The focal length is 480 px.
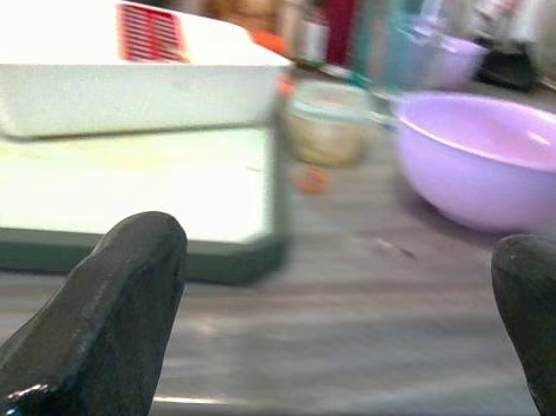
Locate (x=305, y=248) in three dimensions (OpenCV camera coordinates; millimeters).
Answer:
(15, 21, 255)

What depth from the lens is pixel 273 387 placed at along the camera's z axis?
17.7 centimetres

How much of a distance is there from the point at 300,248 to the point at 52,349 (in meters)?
0.20

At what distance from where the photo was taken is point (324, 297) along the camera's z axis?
220 mm

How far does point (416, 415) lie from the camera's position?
6.77 inches

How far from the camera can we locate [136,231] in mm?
88

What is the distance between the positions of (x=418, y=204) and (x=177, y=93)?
0.578 ft

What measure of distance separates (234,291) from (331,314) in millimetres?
45

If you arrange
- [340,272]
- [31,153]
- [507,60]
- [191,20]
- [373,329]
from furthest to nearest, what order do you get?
1. [507,60]
2. [191,20]
3. [31,153]
4. [340,272]
5. [373,329]

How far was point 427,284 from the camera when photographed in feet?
0.77

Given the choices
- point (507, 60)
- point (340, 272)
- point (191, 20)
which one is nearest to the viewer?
point (340, 272)

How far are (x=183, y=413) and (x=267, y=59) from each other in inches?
10.35

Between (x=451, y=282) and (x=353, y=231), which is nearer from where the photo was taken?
(x=451, y=282)

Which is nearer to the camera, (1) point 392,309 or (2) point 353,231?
(1) point 392,309

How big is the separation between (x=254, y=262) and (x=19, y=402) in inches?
6.70

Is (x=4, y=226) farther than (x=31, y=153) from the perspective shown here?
No

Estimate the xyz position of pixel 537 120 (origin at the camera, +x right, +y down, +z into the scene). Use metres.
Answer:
(0.190, -0.064, 0.339)

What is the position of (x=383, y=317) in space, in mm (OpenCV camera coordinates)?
(47, 49, 212)

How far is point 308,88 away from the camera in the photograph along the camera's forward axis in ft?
1.22

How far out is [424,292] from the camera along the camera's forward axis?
22.9 cm

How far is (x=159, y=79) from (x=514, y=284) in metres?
0.28

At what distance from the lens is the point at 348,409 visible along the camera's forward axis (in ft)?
0.56

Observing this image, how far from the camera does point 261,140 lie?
33.0 centimetres
